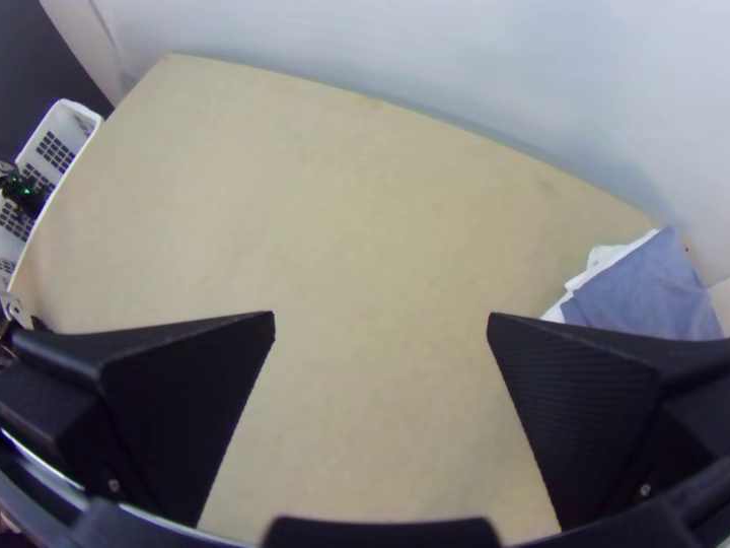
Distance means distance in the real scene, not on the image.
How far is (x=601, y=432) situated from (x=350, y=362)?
366 millimetres

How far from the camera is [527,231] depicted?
43.1cm

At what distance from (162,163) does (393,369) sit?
20.17 inches

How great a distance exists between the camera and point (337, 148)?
1.627 ft

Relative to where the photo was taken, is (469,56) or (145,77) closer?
(469,56)

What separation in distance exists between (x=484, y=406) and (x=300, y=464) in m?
0.228

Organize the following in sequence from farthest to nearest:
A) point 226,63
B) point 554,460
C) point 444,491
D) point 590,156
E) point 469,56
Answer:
point 226,63 → point 590,156 → point 469,56 → point 444,491 → point 554,460

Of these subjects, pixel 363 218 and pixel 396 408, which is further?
pixel 363 218

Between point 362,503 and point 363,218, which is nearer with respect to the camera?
point 362,503

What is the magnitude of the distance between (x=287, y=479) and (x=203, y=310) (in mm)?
247

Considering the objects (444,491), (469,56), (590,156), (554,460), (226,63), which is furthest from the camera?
(226,63)

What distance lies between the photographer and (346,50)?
1.638ft

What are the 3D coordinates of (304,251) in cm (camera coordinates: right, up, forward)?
(-7.9, 2.9, 45.2)

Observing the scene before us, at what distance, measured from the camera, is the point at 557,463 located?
0.217 feet

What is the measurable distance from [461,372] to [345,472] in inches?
7.22

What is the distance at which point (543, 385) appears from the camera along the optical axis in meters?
0.075

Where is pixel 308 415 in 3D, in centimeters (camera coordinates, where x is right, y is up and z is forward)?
(-6.8, -17.0, 39.1)

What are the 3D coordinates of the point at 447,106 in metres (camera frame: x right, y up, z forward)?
(0.137, 0.278, 0.522)

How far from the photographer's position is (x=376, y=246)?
1.461ft

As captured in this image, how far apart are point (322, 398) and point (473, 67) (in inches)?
19.40

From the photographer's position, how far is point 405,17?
393 mm

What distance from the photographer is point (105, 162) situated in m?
0.547

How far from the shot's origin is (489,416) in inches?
14.58
